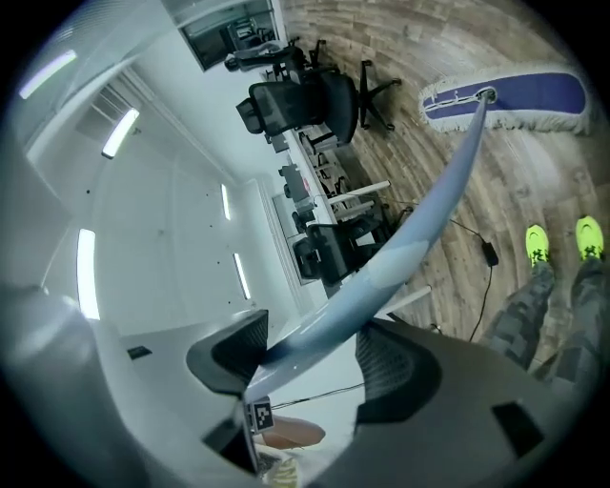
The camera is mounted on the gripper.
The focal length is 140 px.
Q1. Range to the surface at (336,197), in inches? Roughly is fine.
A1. About 56 in

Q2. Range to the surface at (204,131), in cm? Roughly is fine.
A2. About 273 cm

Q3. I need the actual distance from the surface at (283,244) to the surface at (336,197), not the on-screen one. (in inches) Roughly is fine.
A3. About 150 in

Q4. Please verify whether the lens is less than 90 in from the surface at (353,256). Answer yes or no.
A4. Yes

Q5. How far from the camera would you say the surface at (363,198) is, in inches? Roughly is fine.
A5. About 82 in

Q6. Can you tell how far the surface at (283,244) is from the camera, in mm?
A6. About 5031 mm

